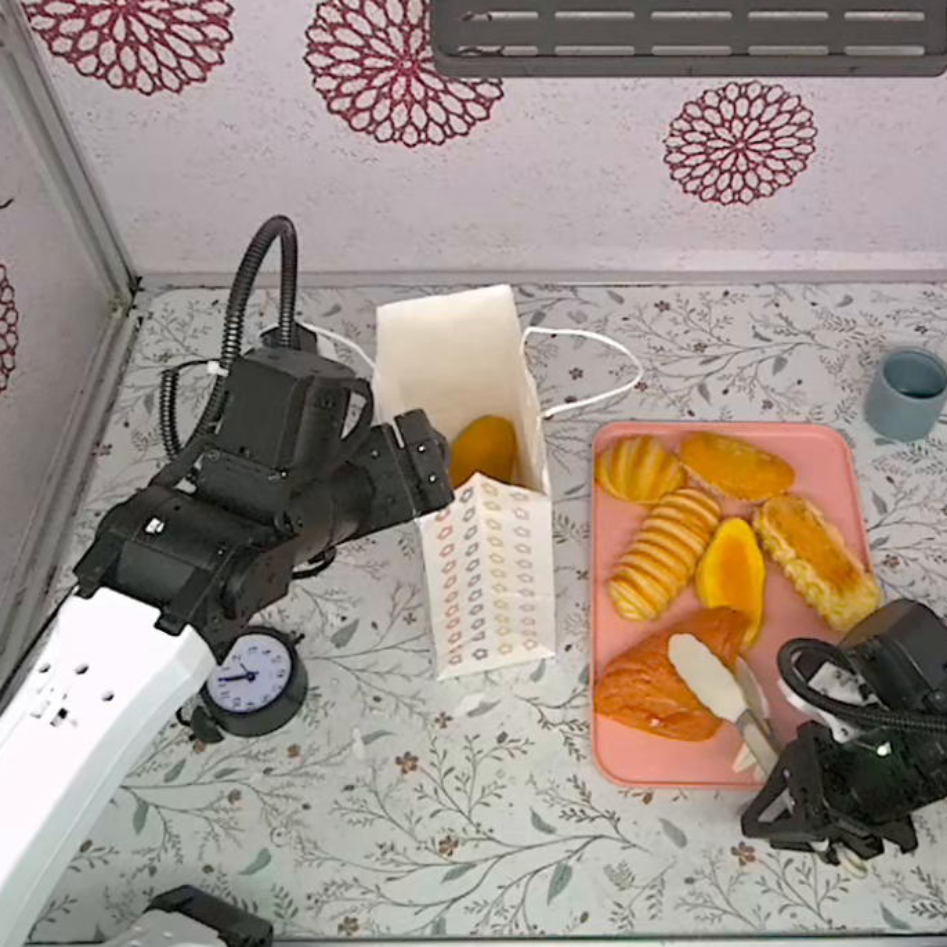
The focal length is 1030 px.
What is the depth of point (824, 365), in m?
1.160
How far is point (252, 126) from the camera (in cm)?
111.6
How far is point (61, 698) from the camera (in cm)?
45.1
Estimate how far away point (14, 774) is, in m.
0.431
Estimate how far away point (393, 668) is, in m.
0.929
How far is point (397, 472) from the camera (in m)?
0.660
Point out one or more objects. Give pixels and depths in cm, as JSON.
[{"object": "oval golden fake bread", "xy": [729, 467], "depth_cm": 101.2}, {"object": "round scored fake bun", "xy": [639, 469], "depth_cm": 101.8}, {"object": "grey-blue cup", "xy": [906, 398], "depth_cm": 104.5}]
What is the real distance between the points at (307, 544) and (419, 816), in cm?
37.9
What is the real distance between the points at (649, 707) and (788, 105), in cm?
64.5
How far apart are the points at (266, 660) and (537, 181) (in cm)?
59.7
